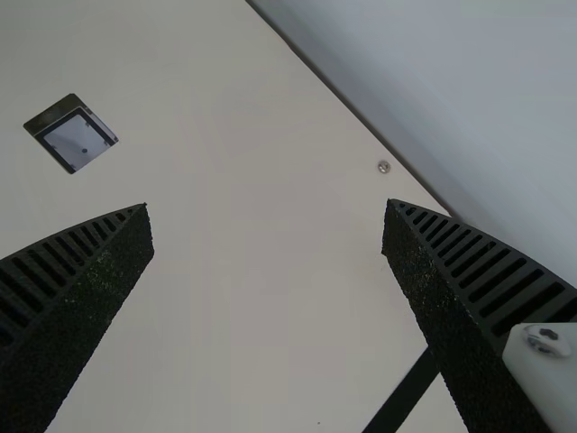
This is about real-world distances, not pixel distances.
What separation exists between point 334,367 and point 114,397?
189 mm

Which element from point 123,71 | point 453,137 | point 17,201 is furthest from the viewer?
point 453,137

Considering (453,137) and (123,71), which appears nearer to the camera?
(123,71)

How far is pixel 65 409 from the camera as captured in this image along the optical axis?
0.907 feet

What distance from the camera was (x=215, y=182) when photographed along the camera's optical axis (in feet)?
1.11

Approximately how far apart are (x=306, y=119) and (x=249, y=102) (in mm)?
62

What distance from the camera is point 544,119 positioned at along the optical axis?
0.974 ft

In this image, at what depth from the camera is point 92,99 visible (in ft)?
1.08

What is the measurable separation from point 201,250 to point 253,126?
134 mm

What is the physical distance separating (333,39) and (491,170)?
0.732 ft

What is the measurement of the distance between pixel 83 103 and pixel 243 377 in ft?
0.95

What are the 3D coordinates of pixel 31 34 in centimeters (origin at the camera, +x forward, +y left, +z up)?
(32.8, 24.1, 16.9)

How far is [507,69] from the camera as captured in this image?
0.29 metres

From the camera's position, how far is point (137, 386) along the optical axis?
0.29 m

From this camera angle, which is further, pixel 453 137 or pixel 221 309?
pixel 453 137

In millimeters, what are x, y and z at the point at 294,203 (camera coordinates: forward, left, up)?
(351, -5, 13)

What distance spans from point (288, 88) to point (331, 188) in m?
0.12

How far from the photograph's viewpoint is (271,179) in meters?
0.35

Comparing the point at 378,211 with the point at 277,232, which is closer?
the point at 277,232

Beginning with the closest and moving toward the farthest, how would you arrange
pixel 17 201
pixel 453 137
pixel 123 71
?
pixel 17 201
pixel 123 71
pixel 453 137

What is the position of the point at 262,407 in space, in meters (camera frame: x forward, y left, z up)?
(0.308, 0.023, -0.167)

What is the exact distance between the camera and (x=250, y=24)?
1.245 ft

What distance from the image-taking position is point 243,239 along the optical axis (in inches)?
13.13
